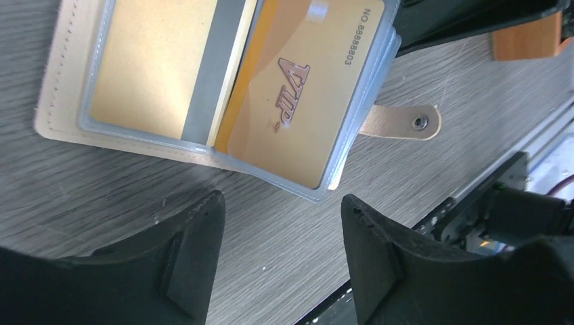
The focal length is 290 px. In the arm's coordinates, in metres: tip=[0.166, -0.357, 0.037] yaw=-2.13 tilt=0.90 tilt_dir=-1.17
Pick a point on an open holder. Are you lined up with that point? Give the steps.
Open holder: pixel (57, 88)
Going straight down, the gripper lands at: (260, 190)
Offset right in the image ≈ -0.086 m
Offset up in the image ≈ 0.052 m
Image right, in the arm's axes = (cos(yaw), sin(yaw)) = (cos(-2.13), sin(-2.13)) = (-0.531, -0.848)
Image up, in the arm's axes = (-sin(yaw), cos(yaw)) = (0.848, -0.531)
Move = offset right × image right + offset up × image up = -0.086 × (-0.531, -0.848) + 0.052 × (0.848, -0.531) = (0.090, 0.045) m
Goal = tip + move = (0.166, -0.357) + (0.090, 0.045) = (0.256, -0.312) m
Length of the move = √(0.090² + 0.045²) = 0.101 m
Lined up (within 0.02 m)? 0.101 ≥ 0.02, so no
